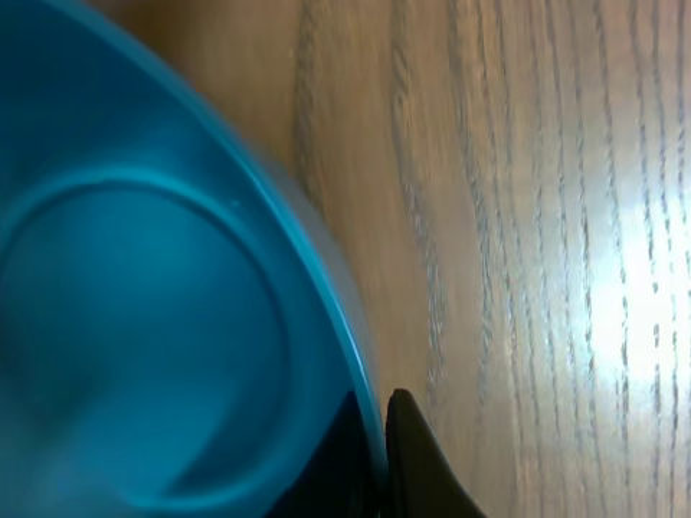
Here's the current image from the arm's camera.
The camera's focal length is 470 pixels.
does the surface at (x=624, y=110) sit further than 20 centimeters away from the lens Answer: No.
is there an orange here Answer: No.
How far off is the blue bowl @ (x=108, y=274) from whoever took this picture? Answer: It's roughly 13.4 centimeters from the lens.
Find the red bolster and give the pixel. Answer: I can't spot any red bolster.
